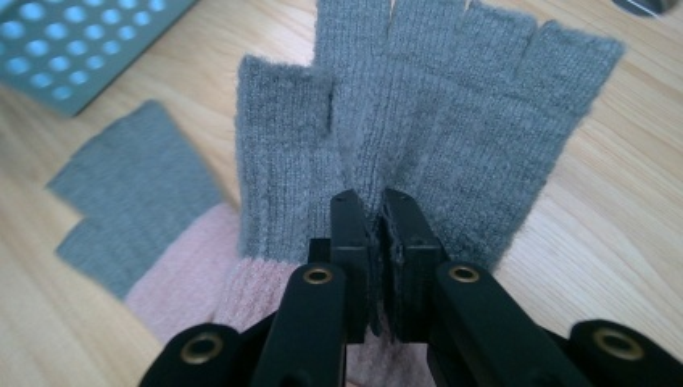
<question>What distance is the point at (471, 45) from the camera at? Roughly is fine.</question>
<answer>10 centimetres or so.</answer>
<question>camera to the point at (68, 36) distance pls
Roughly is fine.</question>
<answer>Looks like 22 centimetres.</answer>
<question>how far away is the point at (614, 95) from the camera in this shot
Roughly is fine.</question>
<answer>Approximately 23 centimetres.</answer>
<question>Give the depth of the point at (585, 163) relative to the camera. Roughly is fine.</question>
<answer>Estimated at 22 centimetres.</answer>
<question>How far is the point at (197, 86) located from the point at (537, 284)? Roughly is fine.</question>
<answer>My estimate is 26 centimetres.</answer>
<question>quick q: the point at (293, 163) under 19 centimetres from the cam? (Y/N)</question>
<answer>Y</answer>
